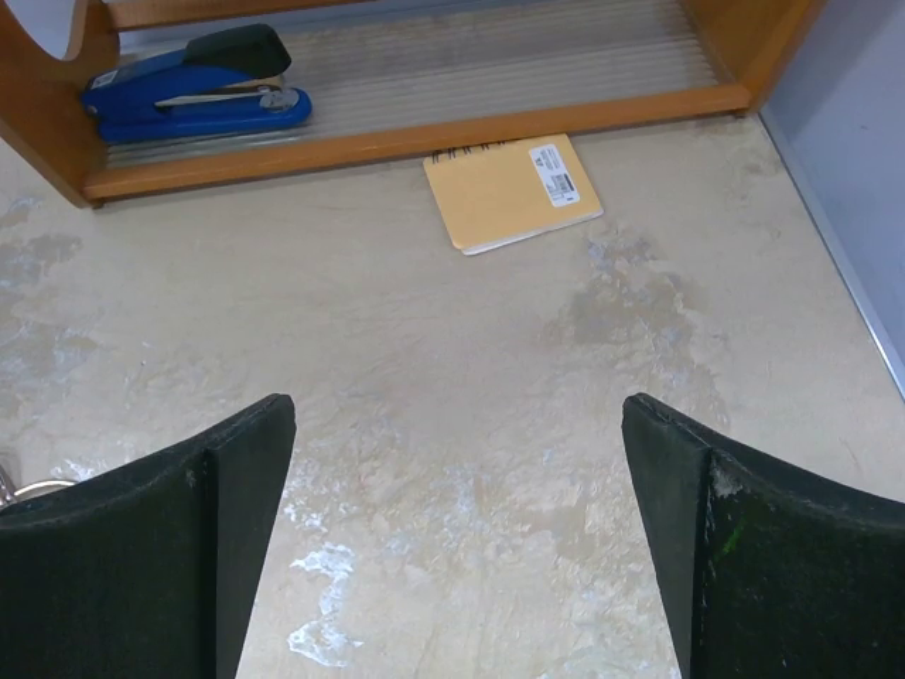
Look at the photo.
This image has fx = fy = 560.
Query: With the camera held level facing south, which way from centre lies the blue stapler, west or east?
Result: East
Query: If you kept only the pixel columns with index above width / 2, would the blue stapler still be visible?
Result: No
